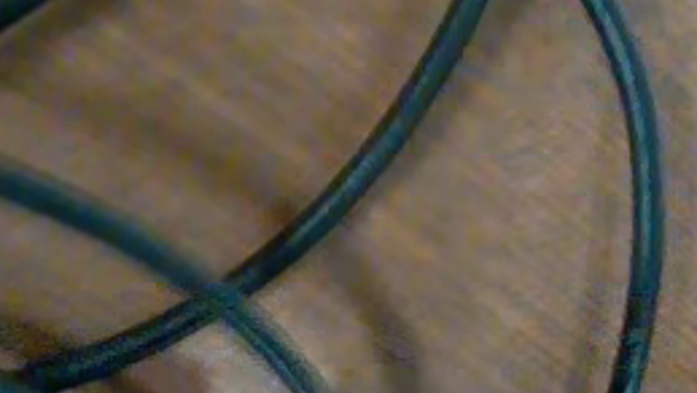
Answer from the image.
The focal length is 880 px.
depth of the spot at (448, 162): 104 millimetres
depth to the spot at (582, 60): 107 millimetres
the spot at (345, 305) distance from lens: 103 millimetres
